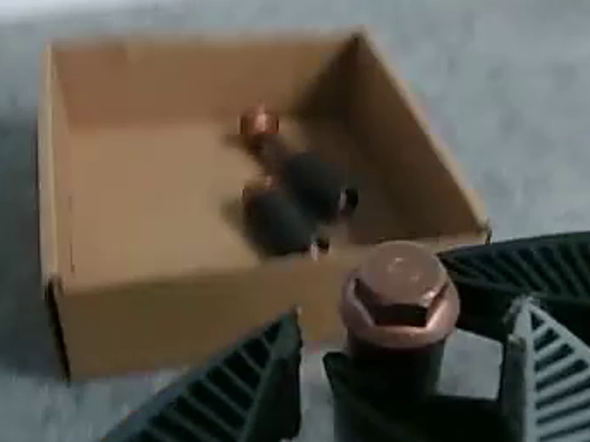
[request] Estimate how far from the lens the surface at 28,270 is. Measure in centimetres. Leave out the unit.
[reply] 30.6
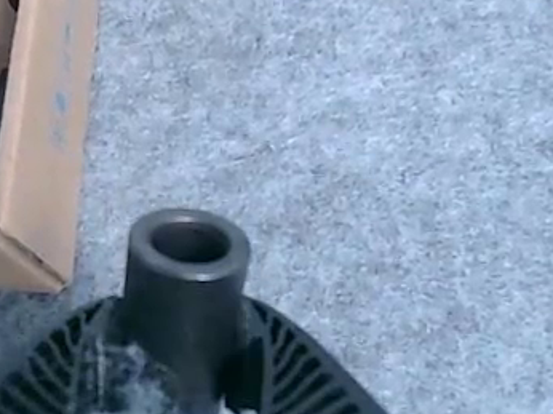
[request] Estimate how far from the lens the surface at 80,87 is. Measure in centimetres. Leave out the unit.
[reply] 21.5
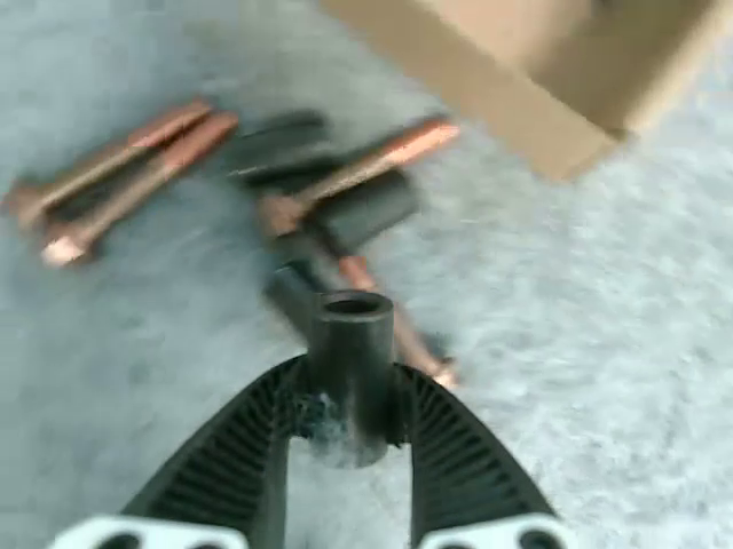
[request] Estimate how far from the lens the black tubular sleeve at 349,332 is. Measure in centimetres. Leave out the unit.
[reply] 11.0
